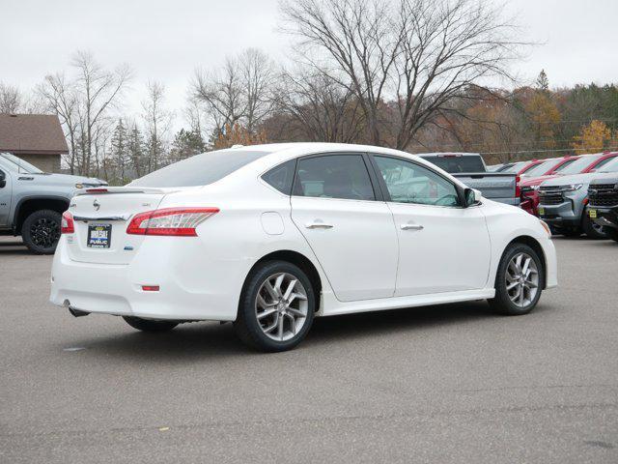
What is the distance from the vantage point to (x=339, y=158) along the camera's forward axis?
695 centimetres

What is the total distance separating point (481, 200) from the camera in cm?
787

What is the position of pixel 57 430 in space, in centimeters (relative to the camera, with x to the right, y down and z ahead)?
(-132, 104, 433)

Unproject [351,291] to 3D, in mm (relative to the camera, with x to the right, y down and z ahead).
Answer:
(348, 481, 6664)

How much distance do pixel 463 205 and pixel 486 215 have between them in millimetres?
292

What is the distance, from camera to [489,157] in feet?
217

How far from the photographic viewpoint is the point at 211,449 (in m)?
4.00

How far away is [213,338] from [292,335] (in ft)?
3.21

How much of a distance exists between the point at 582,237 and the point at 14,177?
12.5 m

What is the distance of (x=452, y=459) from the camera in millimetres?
3826

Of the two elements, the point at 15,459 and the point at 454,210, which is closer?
the point at 15,459

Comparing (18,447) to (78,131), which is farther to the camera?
(78,131)

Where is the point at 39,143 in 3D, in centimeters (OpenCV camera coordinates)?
(-1411, -462, 4303)

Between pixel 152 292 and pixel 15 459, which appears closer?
pixel 15 459

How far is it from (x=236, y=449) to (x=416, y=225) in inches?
142

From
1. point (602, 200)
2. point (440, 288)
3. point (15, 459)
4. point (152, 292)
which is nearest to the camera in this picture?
point (15, 459)

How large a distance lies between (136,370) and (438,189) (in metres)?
3.33

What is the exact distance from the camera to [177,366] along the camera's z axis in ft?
19.3

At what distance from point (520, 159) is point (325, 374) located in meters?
63.1

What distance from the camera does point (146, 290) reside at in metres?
5.70

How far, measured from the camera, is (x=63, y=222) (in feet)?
21.9

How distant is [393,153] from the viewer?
290 inches

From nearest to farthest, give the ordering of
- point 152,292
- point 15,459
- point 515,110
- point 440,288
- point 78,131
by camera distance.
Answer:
1. point 15,459
2. point 152,292
3. point 440,288
4. point 515,110
5. point 78,131
